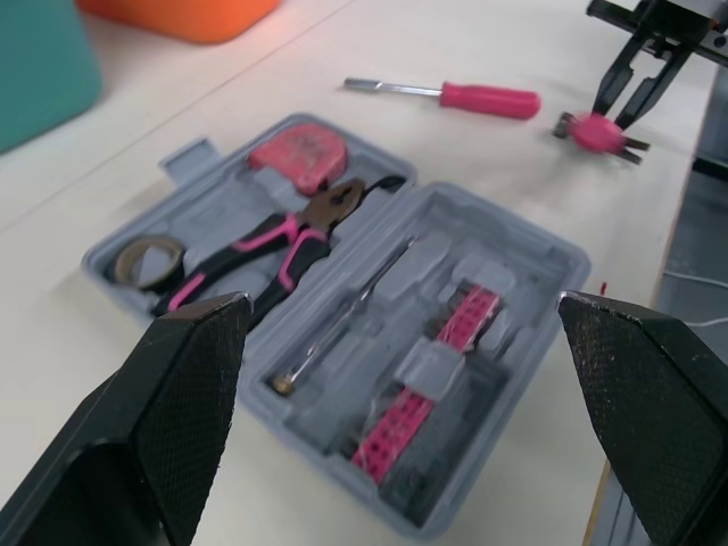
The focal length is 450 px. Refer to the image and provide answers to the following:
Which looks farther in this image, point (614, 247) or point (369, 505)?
point (614, 247)

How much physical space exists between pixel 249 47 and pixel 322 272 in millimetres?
308

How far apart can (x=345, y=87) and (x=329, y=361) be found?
280 mm

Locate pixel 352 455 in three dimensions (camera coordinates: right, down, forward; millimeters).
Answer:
(-8, 85, 207)

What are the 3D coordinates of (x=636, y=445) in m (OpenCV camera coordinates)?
(0.045, 0.029, 0.074)

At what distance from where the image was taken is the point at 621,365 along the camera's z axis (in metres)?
0.079

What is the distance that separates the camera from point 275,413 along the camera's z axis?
213 mm

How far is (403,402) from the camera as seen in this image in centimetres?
21.9

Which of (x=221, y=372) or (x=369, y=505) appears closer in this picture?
(x=221, y=372)

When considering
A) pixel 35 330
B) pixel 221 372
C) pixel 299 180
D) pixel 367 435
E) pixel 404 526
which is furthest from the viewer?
pixel 299 180

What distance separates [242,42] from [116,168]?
8.10 inches

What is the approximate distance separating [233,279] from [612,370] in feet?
0.735

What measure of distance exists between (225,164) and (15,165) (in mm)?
168

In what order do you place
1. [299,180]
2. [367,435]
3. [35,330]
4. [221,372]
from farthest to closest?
[299,180], [35,330], [367,435], [221,372]

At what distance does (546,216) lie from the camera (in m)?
0.326

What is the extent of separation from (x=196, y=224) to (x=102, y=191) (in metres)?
0.088

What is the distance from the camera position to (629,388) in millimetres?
76

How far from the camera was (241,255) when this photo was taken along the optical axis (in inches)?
10.71

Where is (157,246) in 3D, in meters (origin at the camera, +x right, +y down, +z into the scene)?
(-0.133, -0.016, 0.280)

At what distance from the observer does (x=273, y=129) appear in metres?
0.338

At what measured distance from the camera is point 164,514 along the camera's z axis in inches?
2.43

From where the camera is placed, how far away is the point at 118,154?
0.345 meters

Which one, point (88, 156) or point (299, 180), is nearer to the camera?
point (299, 180)
